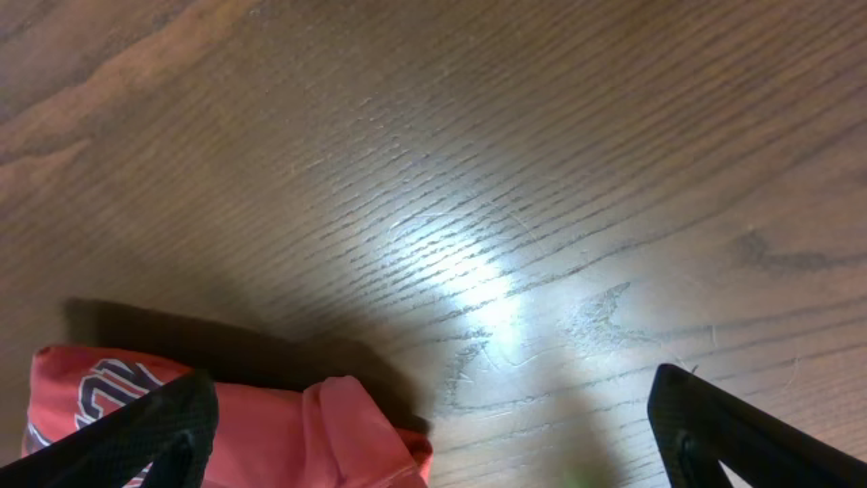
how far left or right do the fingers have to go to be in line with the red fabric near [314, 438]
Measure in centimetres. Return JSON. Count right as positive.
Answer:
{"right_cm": -5.8}
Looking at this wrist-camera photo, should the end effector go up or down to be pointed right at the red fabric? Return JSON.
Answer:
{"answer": "down"}
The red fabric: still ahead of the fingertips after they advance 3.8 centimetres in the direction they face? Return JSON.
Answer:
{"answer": true}
